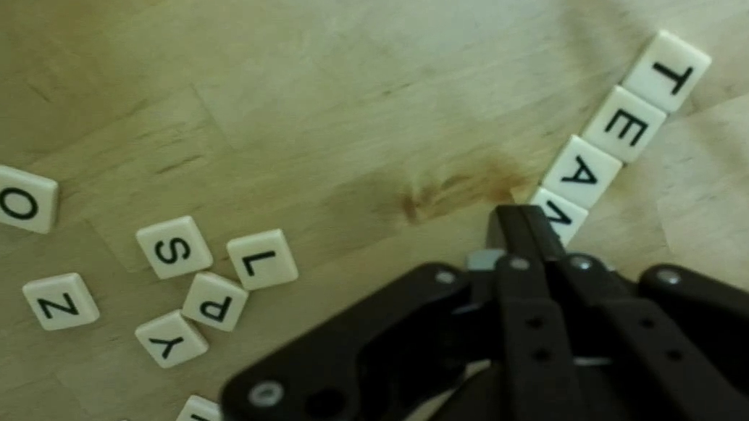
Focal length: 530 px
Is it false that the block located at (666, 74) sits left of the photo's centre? yes
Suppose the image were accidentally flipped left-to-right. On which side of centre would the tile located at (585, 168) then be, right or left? left
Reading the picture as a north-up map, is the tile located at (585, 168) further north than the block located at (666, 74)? no
